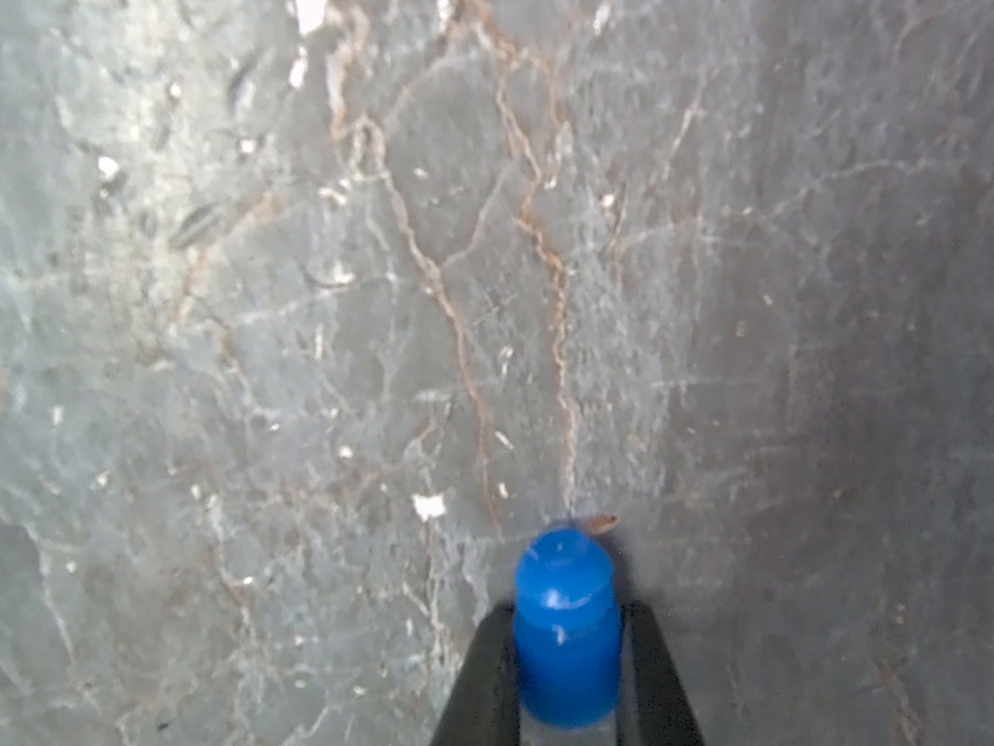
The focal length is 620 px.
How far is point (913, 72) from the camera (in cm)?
7.9
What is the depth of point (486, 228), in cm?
8.2
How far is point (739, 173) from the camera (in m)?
0.082
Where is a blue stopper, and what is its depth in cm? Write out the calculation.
Position in the image: (570, 617)
Opposite edges: (514, 628), (620, 628)
Span in the image = 620 - 514 = 106 px
Real span: about 1.5 cm
Depth = focal length * real span / span in the image = 620 * 1.5 / 106 = 8.8 cm
